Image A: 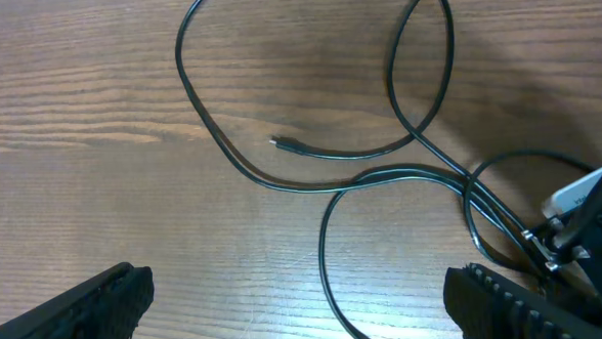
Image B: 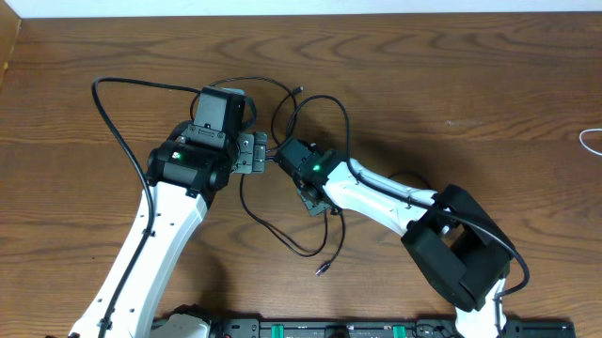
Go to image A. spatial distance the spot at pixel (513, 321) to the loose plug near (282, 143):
9 in.
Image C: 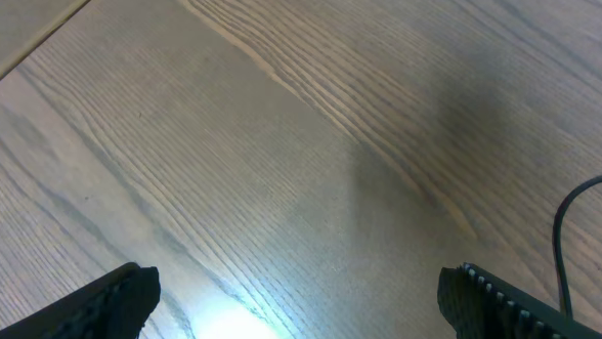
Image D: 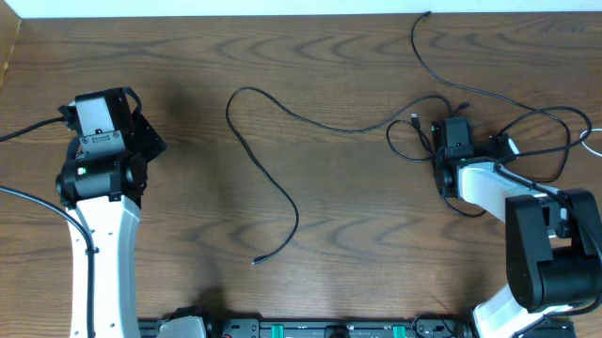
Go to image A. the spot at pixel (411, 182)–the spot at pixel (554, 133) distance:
5 in.
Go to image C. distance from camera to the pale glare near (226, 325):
12 in.
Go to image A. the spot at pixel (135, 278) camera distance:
3 in.
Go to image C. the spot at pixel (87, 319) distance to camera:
3 in.
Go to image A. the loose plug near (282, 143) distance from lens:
11 in.
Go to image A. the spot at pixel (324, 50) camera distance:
12 in.
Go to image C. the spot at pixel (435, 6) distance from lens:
14 in.
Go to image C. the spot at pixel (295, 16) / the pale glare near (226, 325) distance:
13 in.
